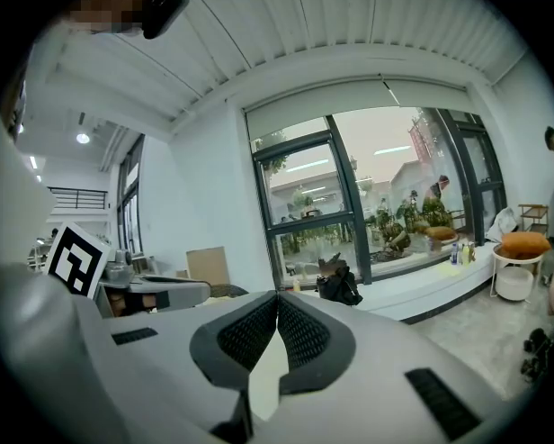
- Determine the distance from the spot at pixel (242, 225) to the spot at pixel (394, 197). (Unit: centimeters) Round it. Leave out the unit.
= 147
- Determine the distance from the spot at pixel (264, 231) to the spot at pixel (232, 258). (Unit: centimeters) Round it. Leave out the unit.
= 41
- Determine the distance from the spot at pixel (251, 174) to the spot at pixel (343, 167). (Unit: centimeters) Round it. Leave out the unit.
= 90
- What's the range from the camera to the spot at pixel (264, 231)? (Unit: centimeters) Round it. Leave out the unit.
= 138
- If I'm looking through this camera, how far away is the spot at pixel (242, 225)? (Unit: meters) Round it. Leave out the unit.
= 1.18
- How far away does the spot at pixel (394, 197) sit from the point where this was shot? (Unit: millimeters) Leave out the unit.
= 1065
